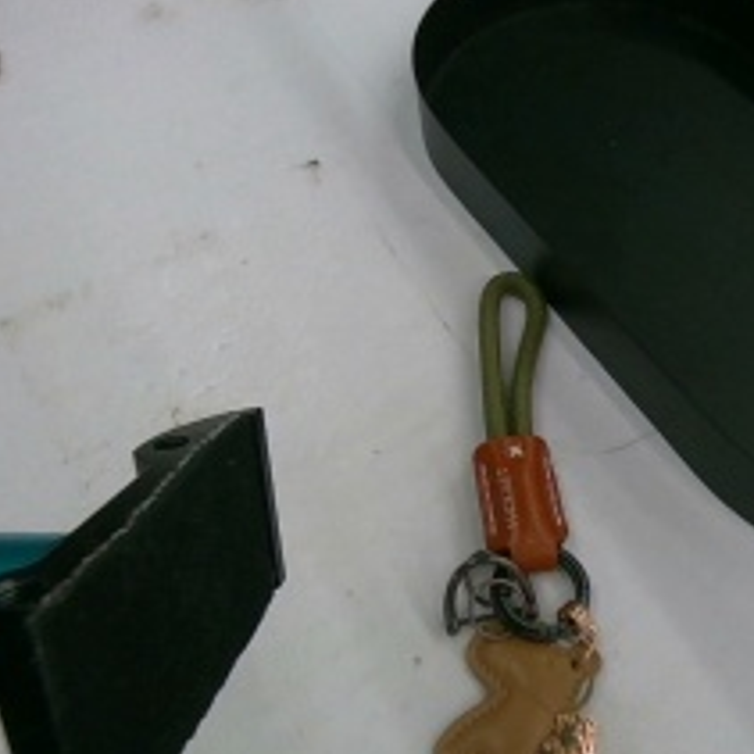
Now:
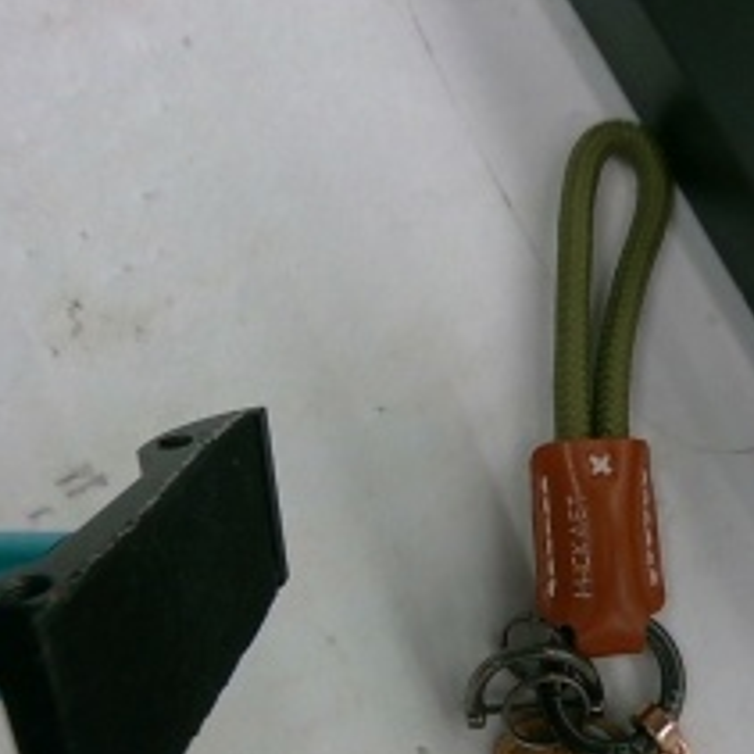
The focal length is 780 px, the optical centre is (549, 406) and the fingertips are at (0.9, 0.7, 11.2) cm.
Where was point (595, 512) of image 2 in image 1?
[515, 479]
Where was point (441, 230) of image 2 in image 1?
[406, 345]
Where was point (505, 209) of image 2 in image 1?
[446, 330]
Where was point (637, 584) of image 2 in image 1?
[549, 524]
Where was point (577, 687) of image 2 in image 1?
[516, 589]
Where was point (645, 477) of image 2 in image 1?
[546, 461]
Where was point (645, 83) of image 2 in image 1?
[524, 253]
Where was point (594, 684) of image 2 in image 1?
[528, 589]
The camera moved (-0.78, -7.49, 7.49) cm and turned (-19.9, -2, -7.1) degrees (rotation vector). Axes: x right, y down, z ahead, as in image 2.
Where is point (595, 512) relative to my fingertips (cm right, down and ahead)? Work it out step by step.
In image 1: (515, 479)
Lens distortion: small
Without the rotation = (515, 479) rotated by (19.9, 2, 7.1) degrees = (550, 201)
Parallax in y = 201 - 512 = -311 px
Pixels from centre = 201 - 406 = -205 px
Depth = (focal length * move down - pixels from centre * move ahead) / parallax = (780 * (-7.49) - (-205) * 7.49) / (-311) = (-5842.2 - (-1535.45)) / (-311) = -4306.75 / (-311) = 13.8 cm
Right of the camera = (x - centre x) * depth / focal length = (595 - 549) * 13.8 / 780 = 0.8 cm
Down from the camera = (y - centre y) * depth / focal length = (512 - 406) * 13.8 / 780 = 1.9 cm
Offset = (right, down, depth) - fingertips = (0.8, 1.9, 13.8) - (0.9, 0.7, 11.2) = (-0.1, 1.2, 2.6) cm
Would closing now pinch that exact spot? no
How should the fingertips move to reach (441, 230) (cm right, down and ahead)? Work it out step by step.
In image 1: (406, 345)
Lens distortion: small
Without the rotation = (406, 345) rotated by (19.9, 2, 7.1) degrees = (449, 37)
Parallax in y = 37 - 230 = -193 px
Pixels from centre = 37 - 406 = -369 px
Depth = (focal length * move down - pixels from centre * move ahead) / parallax = (780 * (-7.49) - (-369) * 7.49) / (-193) = (-5842.2 - (-2763.81)) / (-193) = -3078.39 / (-193) = 16.0 cm
Right of the camera = (x - centre x) * depth / focal length = (441 - 549) * 16.0 / 780 = -2.2 cm
Down from the camera = (y - centre y) * depth / focal length = (230 - 406) * 16.0 / 780 = -3.6 cm
Offset = (right, down, depth) - fingertips = (-2.2, -3.6, 16.0) - (0.9, 0.7, 11.2) = (-3.1, -4.3, 4.8) cm
Would closing now pinch that exact spot? no
